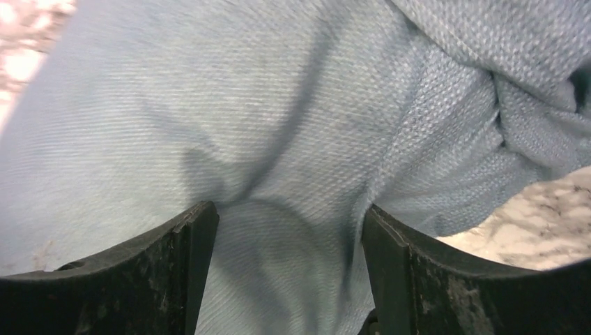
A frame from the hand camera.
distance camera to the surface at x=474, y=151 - 5.3 in
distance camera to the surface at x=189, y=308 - 4.5 in
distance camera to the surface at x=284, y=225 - 5.9 in
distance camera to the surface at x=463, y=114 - 5.0 in
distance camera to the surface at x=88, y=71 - 6.8 in
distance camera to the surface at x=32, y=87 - 7.4 in
